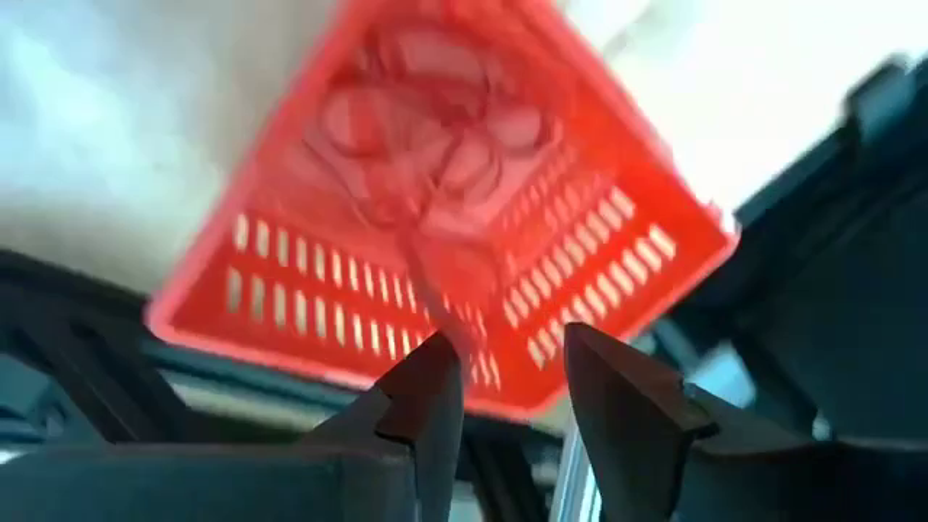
Is my end effector aligned on the red basket at (458, 139) inside 17 millimetres? (yes/no) No
How far ahead, along the approach direction, is the red basket at (458, 139) from the gripper fingers in mm? Roughly is fine. Say it as you would aloud. Seventy-five millimetres
